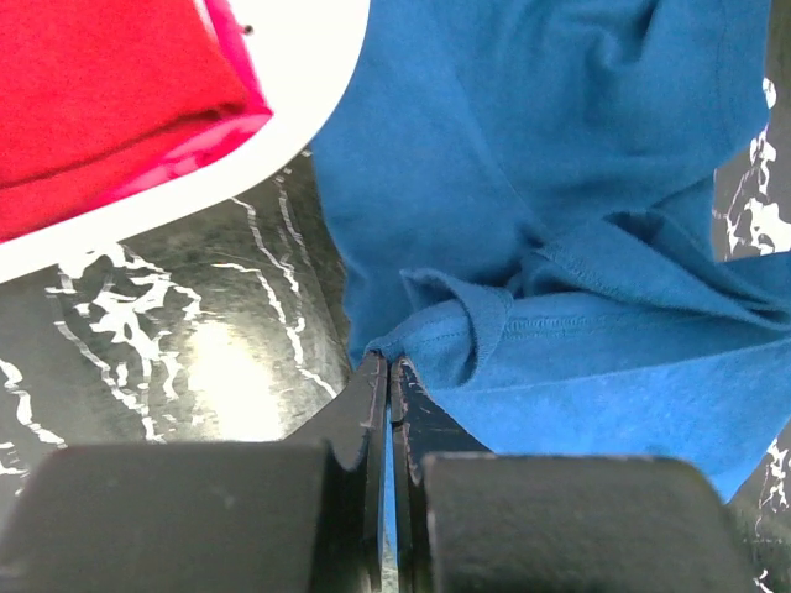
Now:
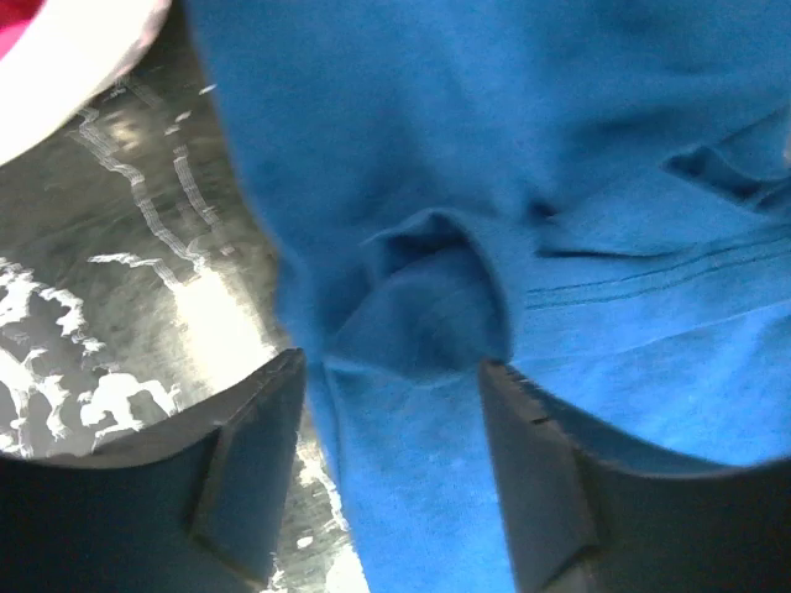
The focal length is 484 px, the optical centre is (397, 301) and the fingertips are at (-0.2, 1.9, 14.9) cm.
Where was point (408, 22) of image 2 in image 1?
[445, 117]
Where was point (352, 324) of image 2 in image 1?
[401, 330]
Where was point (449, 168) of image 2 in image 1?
[468, 212]
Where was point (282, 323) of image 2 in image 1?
[345, 316]
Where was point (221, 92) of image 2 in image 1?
[321, 156]
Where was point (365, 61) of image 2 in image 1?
[414, 141]
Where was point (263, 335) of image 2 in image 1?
[330, 326]
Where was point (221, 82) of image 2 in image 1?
[323, 150]
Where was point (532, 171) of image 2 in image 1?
[526, 215]
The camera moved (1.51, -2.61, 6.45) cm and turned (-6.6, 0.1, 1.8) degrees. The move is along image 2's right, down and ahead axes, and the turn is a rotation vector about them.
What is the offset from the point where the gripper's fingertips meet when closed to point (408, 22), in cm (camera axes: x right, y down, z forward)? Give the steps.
Match in image 1: (445, 117)
Lens distortion: small
With the camera's turn undone = (445, 117) rotated by (6.6, -0.1, -1.8) degrees = (440, 48)
Disparity in x = 440 - 408 = 32 px
Pixels from centre = 440 - 397 = 43 px
Depth = (focal length × move right - pixels from centre × move ahead) / disparity = (484 × 1.51 - 43 × 6.45) / 32 = (730.84 - 277.35) / 32 = 453.49 / 32 = 14.2 cm
Right of the camera = (x - centre x) × depth / focal length = (408 - 397) × 14.2 / 484 = 0.3 cm
Down from the camera = (y - centre y) × depth / focal length = (22 - 301) × 14.2 / 484 = -8.2 cm
From the fingertips = (right, down, depth) - fingertips = (0.3, -8.2, 14.2) - (-0.2, 1.9, 14.9) = (0.5, -10.1, -0.7) cm
Is that point where the fingertips would close? no
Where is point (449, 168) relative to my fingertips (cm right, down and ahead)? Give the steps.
Match in image 1: (468, 212)
Lens distortion: small, but there's too little parallax to triangulate reliably
Depth ≈ 15.3 cm
Right of the camera = (x - centre x) × depth / focal length = (449 - 397) × 15.3 / 484 = 1.6 cm
Down from the camera = (y - centre y) × depth / focal length = (168 - 301) × 15.3 / 484 = -4.2 cm
From the fingertips = (right, down, depth) - fingertips = (1.6, -4.2, 15.3) - (-0.2, 1.9, 14.9) = (1.8, -6.1, 0.4) cm
Is that point where the fingertips would close? no
